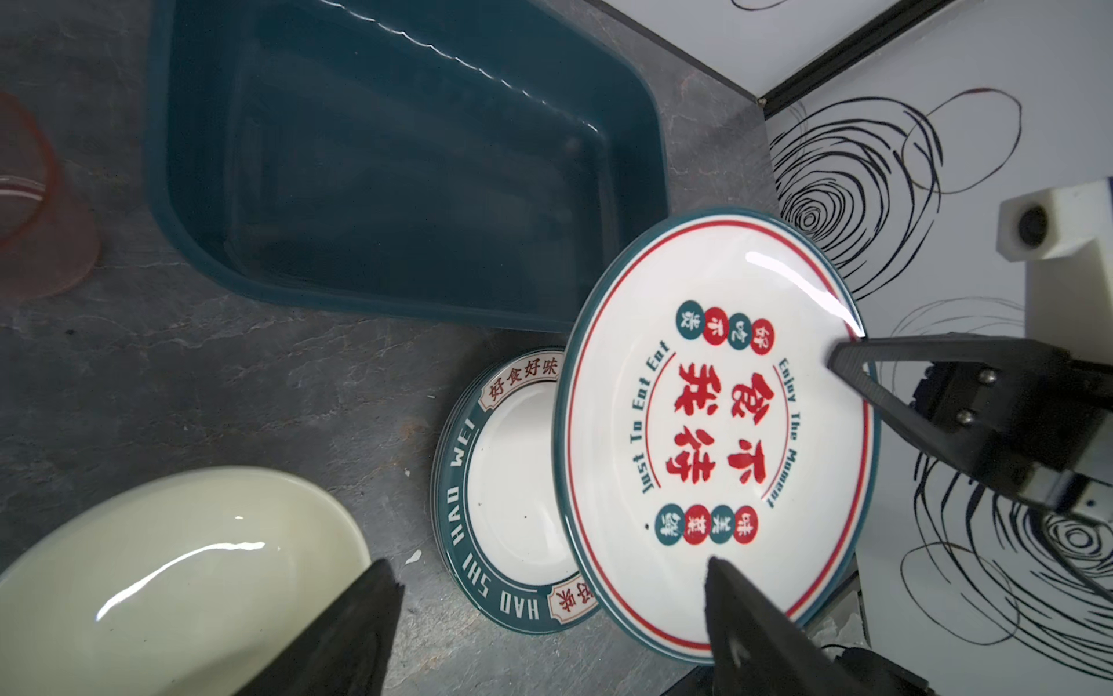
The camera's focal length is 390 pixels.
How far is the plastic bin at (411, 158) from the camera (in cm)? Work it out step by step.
Physical size ≈ 36.6 cm
Opposite edges: (145, 165), (664, 165)
Apparent size = 664 - 145 = 519 px
Depth = focal length × physical size / apparent size = 390 × 36.6 / 519 = 27.5 cm
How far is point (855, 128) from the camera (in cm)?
62.0
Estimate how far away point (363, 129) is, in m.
0.284
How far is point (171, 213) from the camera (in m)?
0.169
